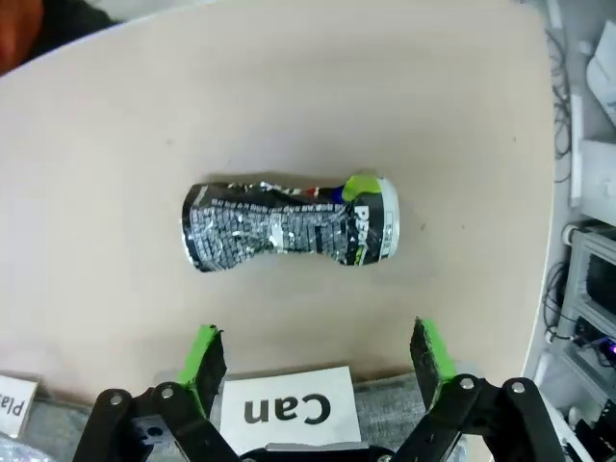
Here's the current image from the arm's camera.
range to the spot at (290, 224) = 0.205m
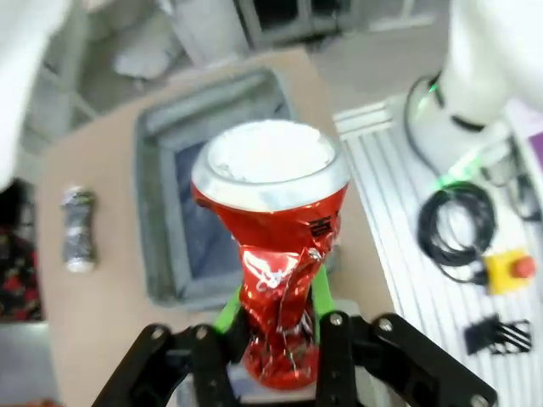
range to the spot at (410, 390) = 0.082m
